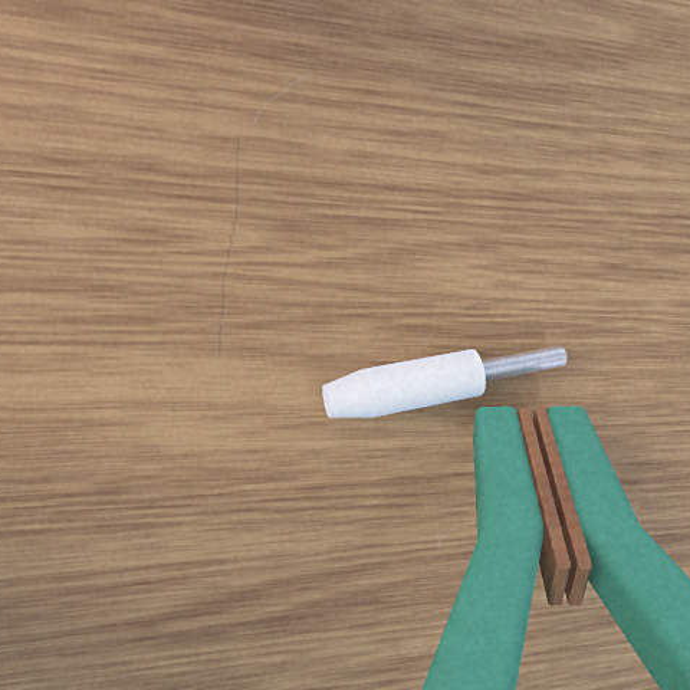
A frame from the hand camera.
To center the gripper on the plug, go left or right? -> left
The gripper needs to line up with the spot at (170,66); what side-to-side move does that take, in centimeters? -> 5.8 to the left
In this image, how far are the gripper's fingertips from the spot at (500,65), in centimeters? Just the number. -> 6.4
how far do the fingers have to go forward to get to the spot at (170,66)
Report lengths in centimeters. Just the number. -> 1.4
